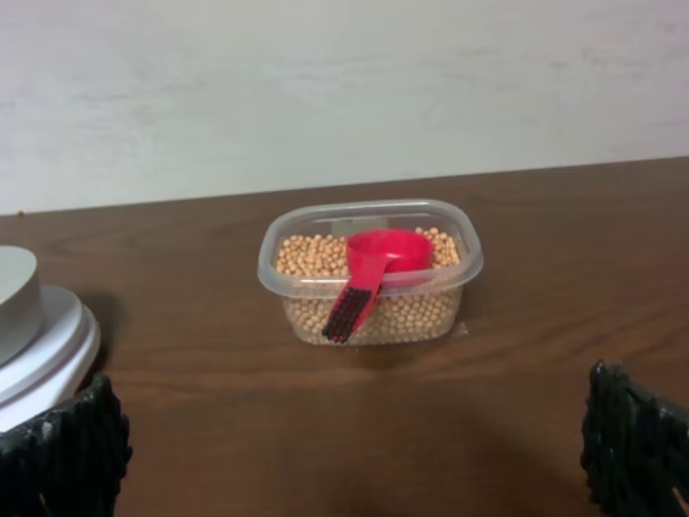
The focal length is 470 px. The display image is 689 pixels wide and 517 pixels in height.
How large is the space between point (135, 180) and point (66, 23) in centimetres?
18.5

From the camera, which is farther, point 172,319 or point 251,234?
point 251,234

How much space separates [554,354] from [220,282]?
0.293m

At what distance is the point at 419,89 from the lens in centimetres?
55.9

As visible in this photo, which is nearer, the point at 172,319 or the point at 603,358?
the point at 603,358

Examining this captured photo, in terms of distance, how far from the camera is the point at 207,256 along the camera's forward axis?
485 millimetres

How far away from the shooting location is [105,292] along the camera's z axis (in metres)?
0.445

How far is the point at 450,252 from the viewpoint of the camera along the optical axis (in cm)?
36.1

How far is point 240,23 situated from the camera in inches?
20.08

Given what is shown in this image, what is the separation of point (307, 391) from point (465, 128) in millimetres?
410

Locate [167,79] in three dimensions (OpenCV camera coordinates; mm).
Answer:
(-205, -207, 535)

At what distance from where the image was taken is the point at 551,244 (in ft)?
1.491

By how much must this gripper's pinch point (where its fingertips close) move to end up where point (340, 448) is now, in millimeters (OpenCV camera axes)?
(-2, 80, 185)

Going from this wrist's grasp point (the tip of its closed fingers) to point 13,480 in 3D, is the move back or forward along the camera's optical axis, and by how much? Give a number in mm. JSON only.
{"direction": "back", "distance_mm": 27}

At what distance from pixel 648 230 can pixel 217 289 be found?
16.87 inches

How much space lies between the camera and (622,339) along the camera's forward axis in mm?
336

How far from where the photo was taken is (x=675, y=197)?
1.715 feet

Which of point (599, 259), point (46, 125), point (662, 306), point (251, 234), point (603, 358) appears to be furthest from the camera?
point (46, 125)

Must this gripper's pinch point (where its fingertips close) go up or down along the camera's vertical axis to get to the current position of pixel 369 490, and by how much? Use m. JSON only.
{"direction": "down", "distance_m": 0.093}

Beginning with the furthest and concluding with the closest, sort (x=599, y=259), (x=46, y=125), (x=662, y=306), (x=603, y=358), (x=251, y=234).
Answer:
(x=46, y=125), (x=251, y=234), (x=599, y=259), (x=662, y=306), (x=603, y=358)

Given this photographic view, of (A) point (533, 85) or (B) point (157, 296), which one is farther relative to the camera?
(A) point (533, 85)

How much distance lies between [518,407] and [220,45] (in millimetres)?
474

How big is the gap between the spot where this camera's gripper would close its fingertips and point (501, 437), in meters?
0.216

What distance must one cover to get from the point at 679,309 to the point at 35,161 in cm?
70.1

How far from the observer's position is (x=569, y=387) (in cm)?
30.2

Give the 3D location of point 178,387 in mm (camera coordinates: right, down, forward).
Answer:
(-118, 92, 333)

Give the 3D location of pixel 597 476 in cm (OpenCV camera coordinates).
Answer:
(4.7, 4.0, 8.5)
